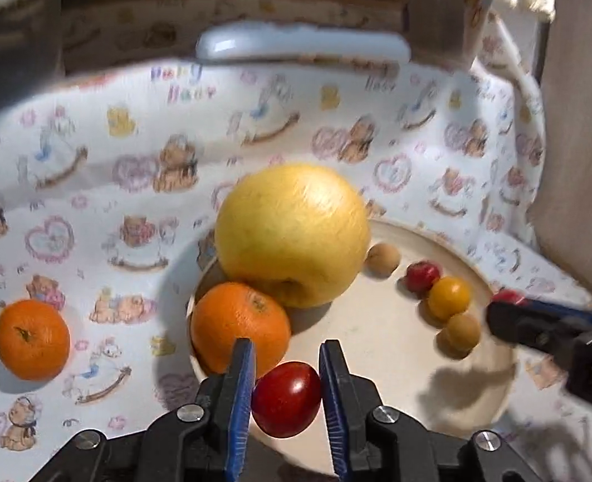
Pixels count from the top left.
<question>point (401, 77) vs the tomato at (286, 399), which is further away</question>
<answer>point (401, 77)</answer>
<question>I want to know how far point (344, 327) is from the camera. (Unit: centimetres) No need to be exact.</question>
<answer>20 cm</answer>
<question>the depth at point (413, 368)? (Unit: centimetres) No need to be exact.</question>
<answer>18 cm</answer>
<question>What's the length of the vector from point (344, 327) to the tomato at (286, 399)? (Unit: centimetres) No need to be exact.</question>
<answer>11 cm</answer>
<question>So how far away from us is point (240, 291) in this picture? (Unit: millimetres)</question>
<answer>164 mm</answer>
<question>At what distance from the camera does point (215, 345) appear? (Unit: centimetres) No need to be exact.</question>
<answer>15 cm</answer>
